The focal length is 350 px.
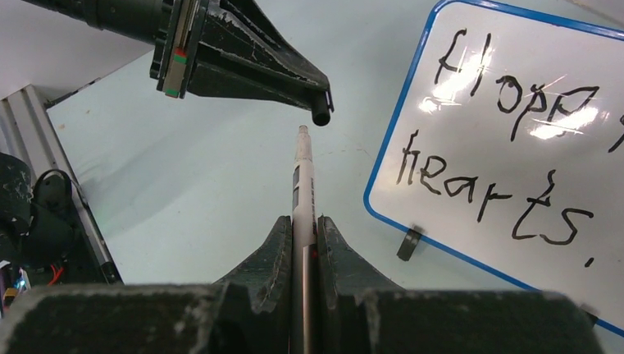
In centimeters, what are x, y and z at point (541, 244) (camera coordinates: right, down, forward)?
(19.7, 5.8, 30.1)

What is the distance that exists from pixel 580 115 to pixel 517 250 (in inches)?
4.77

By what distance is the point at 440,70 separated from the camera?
11.88 inches

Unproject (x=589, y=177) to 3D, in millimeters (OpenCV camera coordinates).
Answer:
(215, 1, 273)

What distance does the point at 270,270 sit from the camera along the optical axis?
88 millimetres

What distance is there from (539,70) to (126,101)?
515 millimetres

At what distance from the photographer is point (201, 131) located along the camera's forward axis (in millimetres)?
477

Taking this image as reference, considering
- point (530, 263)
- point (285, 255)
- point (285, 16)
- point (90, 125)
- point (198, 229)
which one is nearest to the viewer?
point (285, 255)

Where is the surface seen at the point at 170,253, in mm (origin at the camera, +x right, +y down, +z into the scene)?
(-159, 86, 393)

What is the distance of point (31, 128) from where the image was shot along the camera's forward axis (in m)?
0.51

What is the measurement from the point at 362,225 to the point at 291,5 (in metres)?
0.41

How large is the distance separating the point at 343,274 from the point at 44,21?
637 mm

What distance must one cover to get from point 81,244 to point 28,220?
0.09 m

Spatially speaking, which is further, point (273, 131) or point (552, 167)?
point (273, 131)

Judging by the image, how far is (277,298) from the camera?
0.07 m

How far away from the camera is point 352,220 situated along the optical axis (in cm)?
38.9

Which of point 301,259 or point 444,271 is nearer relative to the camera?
point 301,259

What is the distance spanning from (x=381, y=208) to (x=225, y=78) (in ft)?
0.70

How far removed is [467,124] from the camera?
30.3cm

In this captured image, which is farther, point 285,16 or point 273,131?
point 285,16

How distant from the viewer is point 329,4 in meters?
0.58

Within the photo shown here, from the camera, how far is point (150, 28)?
205mm

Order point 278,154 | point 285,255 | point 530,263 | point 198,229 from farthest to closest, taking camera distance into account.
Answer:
1. point 278,154
2. point 198,229
3. point 530,263
4. point 285,255
